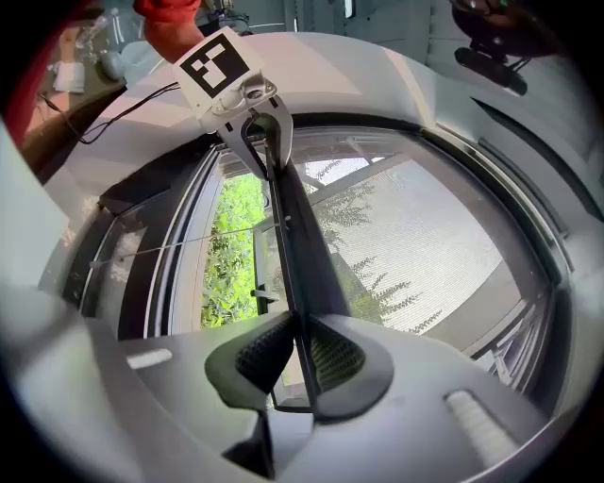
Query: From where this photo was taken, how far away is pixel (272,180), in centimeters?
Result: 19.5 cm.
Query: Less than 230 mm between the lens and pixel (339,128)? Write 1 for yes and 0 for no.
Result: 0
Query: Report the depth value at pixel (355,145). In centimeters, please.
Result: 42.0 cm.
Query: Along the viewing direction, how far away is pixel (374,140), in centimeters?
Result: 39.9 cm.
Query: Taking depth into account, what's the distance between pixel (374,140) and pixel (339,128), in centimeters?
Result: 14.5 cm.
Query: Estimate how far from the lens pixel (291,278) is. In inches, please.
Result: 4.7 in.
